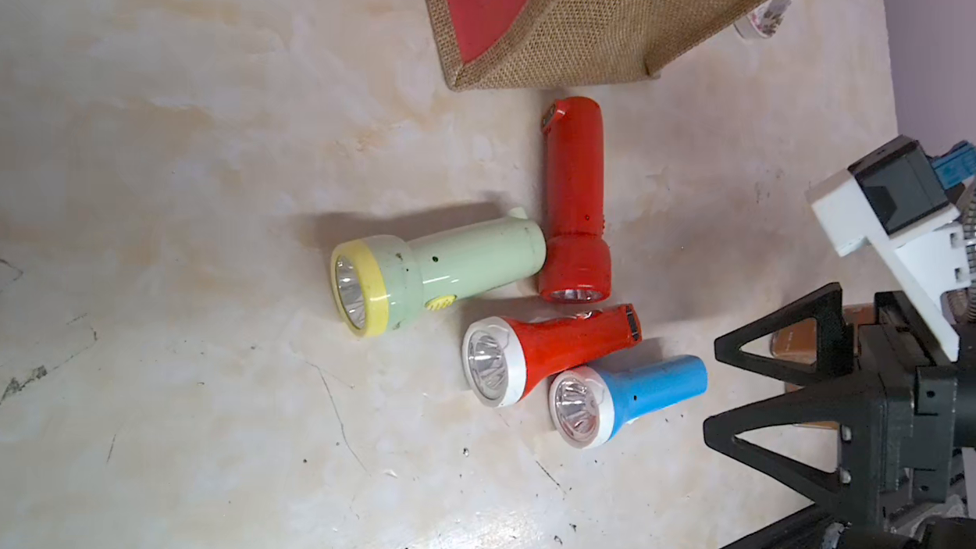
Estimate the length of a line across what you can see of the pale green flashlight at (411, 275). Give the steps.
True size ≈ 12.0 cm
Edge pixels: (334, 295), (544, 243)
Apparent size = √((544 - 334)² + (295 - 243)²) = 216 px
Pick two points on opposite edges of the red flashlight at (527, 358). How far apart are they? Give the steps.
True size ≈ 9.9 cm
Edge pixels: (462, 365), (619, 350)
Apparent size = √((619 - 462)² + (365 - 350)²) = 158 px
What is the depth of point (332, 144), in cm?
27.9
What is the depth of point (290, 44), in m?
0.270
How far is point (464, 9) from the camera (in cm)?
30.3
